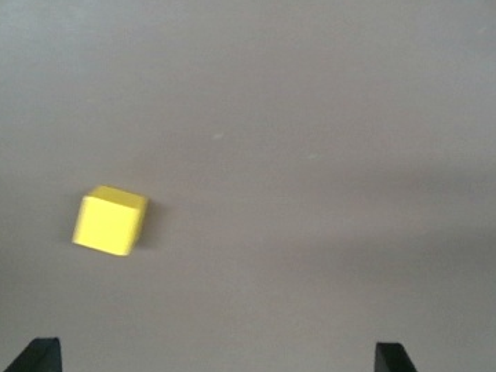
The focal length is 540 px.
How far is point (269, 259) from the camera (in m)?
0.57
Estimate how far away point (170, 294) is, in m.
0.57
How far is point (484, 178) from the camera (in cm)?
55.3
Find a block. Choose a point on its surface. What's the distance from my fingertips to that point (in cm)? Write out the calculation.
Where the fingertips would meet: pixel (223, 356), depth ≈ 16.4 cm
Block: pixel (108, 221), depth ≈ 50.6 cm
Ahead = object depth - fingertip depth = 50.6 - 16.4 = 34.2 cm
Right of the fingertips ≈ -13.2 cm
Down from the fingertips ≈ -0.4 cm
Total distance = √(ahead² + right² + down²) = √(34.2² + (-13.2)² + (-0.4)²) = 36.7 cm
